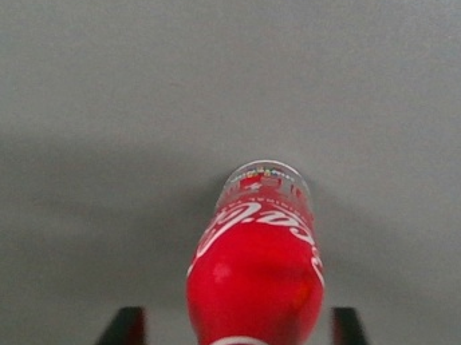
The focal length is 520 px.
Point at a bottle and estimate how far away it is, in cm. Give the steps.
Location: (255, 273)
Opposite edges: (189, 315), (315, 320)
Apparent span = √((315 - 189)² + (320 - 315)²) = 126 px
Actual span ≈ 4.1 cm
Distance from the camera = focal length · actual span / apparent span = 520 · 4.1 / 126 = 16.9 cm
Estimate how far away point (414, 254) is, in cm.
29.9
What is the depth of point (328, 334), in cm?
31.2
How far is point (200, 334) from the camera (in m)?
0.15
